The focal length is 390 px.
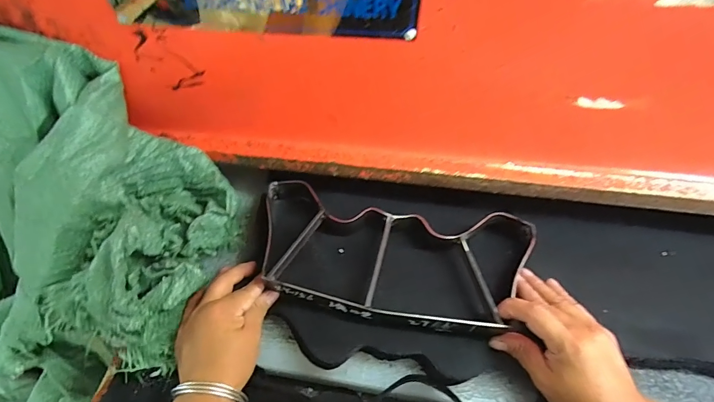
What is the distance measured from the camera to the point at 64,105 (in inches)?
14.72

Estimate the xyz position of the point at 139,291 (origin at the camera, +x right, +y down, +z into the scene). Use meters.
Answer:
(-0.217, 0.090, 0.378)

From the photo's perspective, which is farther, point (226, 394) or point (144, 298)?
point (144, 298)

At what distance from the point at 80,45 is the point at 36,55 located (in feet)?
0.129

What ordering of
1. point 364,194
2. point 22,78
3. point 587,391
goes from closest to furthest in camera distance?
1. point 587,391
2. point 22,78
3. point 364,194

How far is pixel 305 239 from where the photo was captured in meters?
0.427

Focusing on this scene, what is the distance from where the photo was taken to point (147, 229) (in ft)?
1.290

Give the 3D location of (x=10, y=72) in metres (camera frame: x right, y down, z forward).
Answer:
(-0.336, -0.125, 0.364)

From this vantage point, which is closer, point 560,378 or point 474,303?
point 560,378

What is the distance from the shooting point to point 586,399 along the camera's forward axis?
1.088ft

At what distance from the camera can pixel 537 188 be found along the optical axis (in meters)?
0.443

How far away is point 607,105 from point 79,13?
497 mm

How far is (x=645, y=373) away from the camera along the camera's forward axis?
1.326ft

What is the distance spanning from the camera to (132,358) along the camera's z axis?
368 mm

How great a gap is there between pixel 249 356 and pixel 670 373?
41.1 cm

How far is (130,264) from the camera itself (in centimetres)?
39.8

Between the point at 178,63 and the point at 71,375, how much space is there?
16.37 inches

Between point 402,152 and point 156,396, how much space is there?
37.6 cm

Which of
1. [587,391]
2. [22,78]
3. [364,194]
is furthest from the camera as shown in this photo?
[364,194]

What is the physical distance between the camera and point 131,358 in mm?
366

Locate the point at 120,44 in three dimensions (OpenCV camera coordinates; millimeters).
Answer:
(-234, -155, 378)

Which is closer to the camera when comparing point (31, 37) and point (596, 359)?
point (596, 359)
